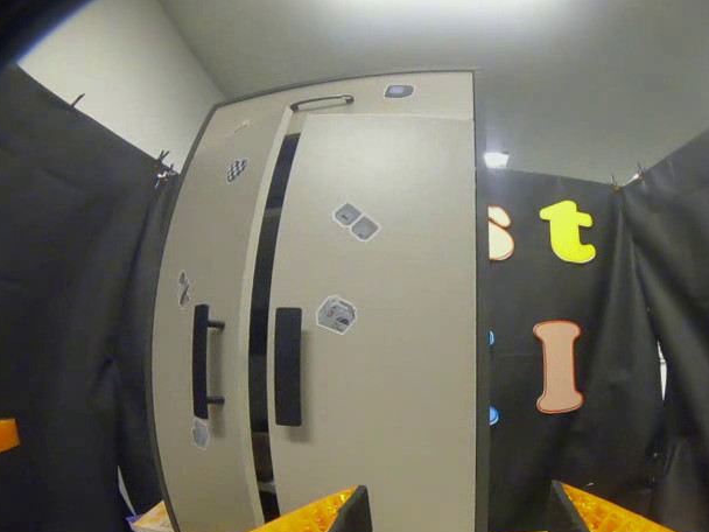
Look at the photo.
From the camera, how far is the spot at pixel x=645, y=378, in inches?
The camera is 31.3in from the spot at pixel x=645, y=378.
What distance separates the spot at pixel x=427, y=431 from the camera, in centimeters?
Approximately 36.8cm.
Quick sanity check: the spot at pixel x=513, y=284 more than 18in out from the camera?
Yes.
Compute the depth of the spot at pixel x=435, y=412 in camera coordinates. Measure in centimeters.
About 37.5cm from the camera.
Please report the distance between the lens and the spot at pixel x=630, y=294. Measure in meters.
It's roughly 0.941m from the lens.
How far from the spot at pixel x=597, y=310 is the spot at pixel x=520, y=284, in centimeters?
About 26.9cm.
